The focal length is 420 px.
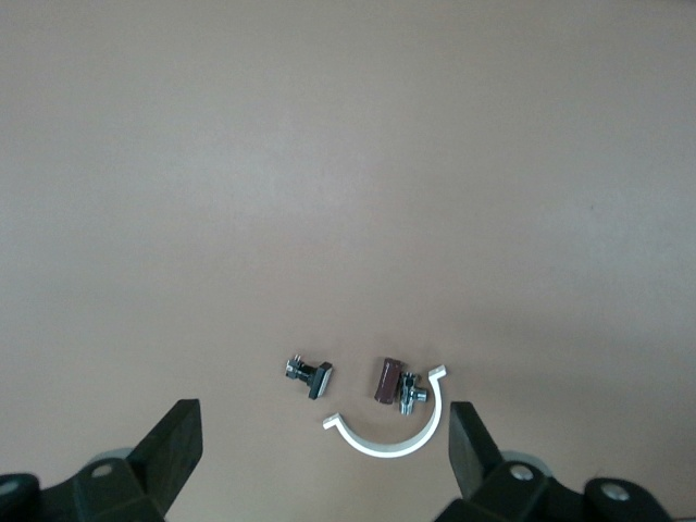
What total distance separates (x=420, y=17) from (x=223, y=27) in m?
0.288

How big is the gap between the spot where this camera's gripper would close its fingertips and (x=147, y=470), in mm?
68

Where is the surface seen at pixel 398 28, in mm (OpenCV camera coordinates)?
(67, -336, 595)

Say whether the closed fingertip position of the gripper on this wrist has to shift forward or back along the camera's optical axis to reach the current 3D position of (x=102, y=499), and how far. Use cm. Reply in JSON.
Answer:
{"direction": "back", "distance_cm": 7.0}

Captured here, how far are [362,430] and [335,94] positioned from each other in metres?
0.500

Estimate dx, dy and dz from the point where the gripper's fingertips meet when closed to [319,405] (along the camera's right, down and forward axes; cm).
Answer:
(-3.9, 15.0, 47.8)

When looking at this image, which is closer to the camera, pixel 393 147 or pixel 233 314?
pixel 393 147

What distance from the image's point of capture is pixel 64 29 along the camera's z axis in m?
0.644

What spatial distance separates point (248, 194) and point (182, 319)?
221 millimetres

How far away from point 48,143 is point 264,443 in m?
0.582

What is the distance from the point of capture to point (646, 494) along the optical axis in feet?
0.310

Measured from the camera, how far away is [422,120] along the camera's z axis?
59.9 centimetres

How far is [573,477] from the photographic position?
609 mm

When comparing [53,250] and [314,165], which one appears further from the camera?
[53,250]

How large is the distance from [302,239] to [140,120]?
1.022ft

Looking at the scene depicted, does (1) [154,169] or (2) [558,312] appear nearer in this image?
(2) [558,312]

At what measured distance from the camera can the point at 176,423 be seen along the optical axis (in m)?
0.132

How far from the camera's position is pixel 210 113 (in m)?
0.630

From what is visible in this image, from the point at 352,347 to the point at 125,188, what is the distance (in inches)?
16.87

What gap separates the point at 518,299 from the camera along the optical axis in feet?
1.972

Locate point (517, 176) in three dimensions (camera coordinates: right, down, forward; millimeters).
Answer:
(233, -125, 591)

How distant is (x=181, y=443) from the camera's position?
0.134 m

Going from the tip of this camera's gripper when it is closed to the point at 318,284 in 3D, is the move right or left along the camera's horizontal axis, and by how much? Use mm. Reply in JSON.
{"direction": "left", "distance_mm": 39}

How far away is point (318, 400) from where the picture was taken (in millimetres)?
642

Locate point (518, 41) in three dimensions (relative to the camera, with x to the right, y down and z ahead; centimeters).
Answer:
(23.1, -31.0, 57.9)
